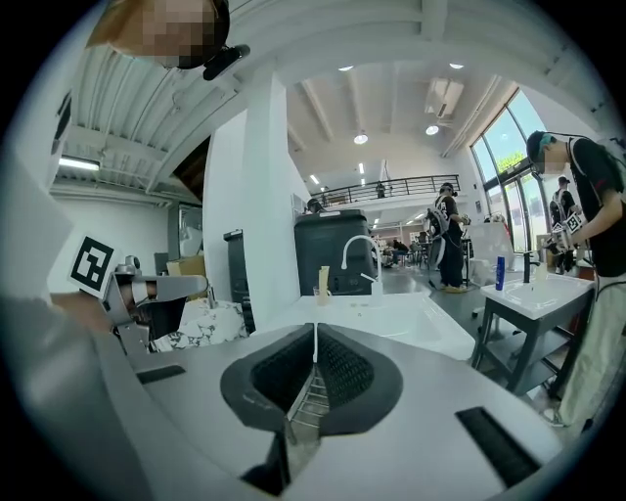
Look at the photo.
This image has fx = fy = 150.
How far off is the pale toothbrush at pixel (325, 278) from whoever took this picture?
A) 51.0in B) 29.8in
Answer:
B)
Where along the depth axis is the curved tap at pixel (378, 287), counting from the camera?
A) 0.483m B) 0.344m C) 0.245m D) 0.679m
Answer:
D)
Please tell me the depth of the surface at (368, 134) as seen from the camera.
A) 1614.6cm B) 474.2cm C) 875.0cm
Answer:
B)
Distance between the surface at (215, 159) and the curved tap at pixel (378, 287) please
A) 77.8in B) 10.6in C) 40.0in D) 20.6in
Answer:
A)
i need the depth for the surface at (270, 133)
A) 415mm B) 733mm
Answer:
B)
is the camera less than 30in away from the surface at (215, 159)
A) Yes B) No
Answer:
B)
